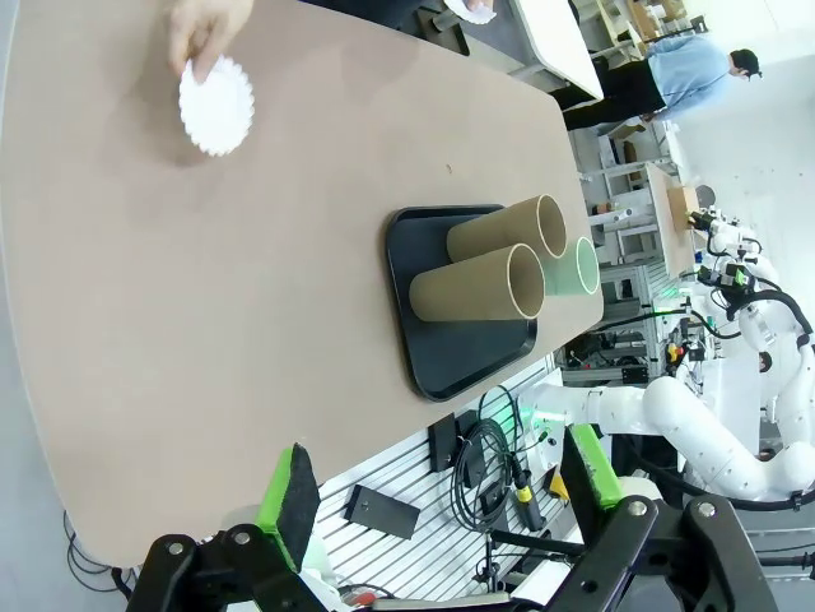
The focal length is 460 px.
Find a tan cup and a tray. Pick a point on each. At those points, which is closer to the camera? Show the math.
Tan cup: pixel (497, 286), depth ≈ 49.5 cm
Tray: pixel (451, 356), depth ≈ 65.5 cm
Comparison: 49.5 < 65.5
Closer to the camera: tan cup
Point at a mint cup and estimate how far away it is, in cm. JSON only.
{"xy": [573, 274], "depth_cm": 64.0}
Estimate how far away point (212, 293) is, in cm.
41.4
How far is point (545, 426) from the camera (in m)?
1.057
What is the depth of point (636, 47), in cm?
328.9
